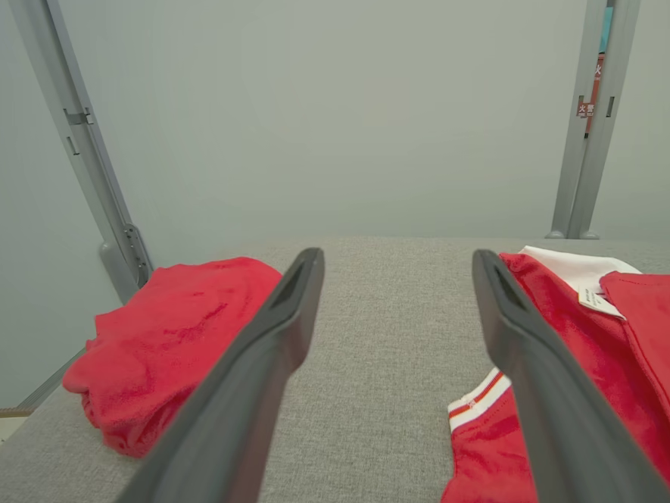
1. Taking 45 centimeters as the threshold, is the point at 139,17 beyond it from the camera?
yes
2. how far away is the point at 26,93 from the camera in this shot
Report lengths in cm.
64.7 centimeters
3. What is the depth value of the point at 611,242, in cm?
39.9 centimeters
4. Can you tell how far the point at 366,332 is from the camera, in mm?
303 millimeters
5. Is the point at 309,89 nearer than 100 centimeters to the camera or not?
yes
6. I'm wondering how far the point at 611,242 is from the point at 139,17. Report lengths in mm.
853 millimeters
